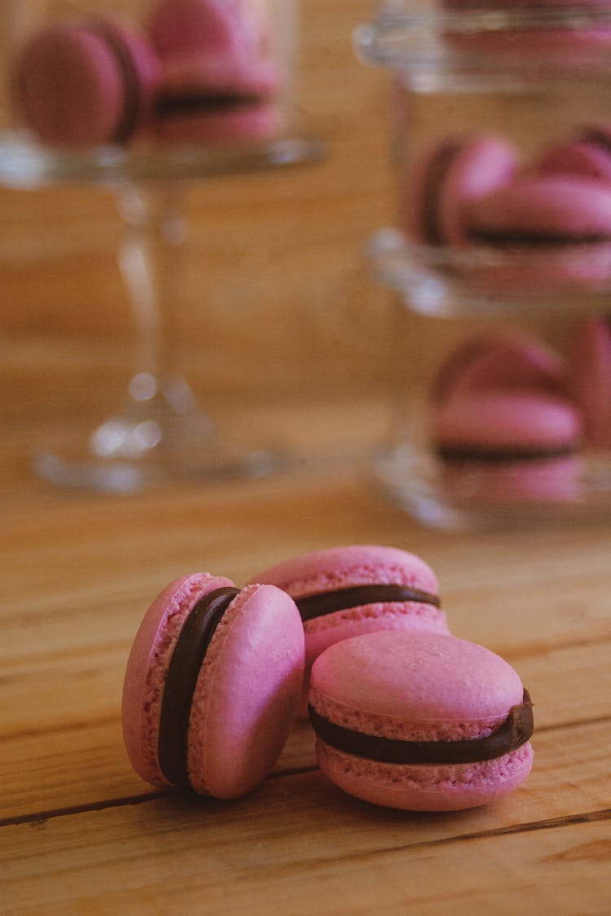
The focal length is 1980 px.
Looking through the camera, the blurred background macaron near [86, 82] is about 60.8 centimeters away.
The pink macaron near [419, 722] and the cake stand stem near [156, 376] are 33.7 centimeters apart.
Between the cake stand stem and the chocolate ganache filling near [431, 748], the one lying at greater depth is the cake stand stem.
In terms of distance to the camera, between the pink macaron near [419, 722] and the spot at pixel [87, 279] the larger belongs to the spot at pixel [87, 279].
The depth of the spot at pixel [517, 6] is 56.4 centimeters.
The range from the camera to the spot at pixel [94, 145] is 61.6 centimeters.
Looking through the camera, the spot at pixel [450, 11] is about 57.6 centimeters away.
